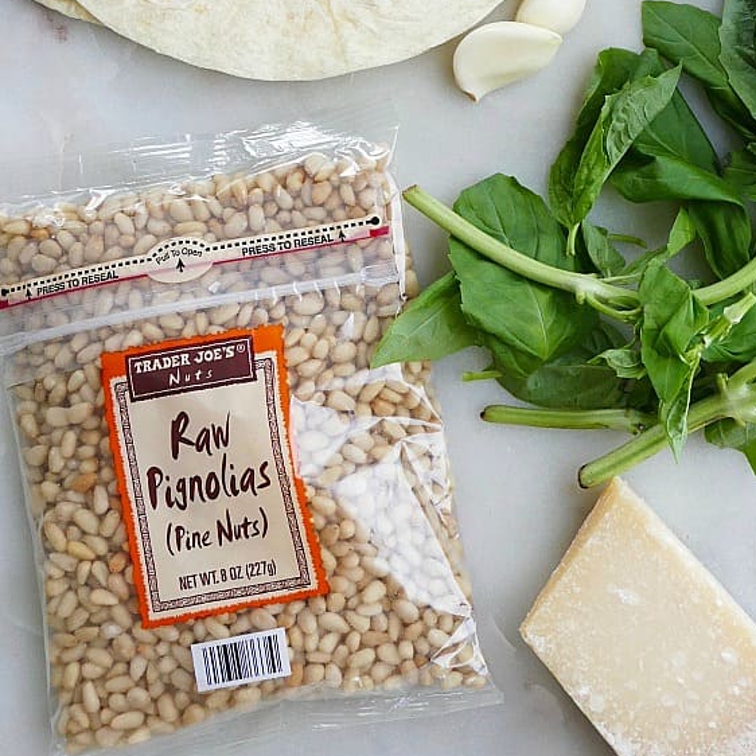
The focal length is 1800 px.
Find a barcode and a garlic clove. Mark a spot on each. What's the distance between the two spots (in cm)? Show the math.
Barcode: at (240, 659), depth ≈ 59.7 cm
Garlic clove: at (501, 55), depth ≈ 62.9 cm
Difference across the image ≈ 21.9 cm
Depth difference = 62.9 − 59.7 = 3.2 cm
Distance = √(difference across the image² + depth difference²) = √(21.9² + 3.2²) = 22.1 cm
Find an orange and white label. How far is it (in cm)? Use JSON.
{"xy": [209, 475], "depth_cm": 59.1}
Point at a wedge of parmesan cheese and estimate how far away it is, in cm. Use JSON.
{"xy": [667, 662], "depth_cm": 61.0}
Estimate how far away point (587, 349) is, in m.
0.634
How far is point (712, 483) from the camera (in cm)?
64.5
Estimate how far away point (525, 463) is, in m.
0.640
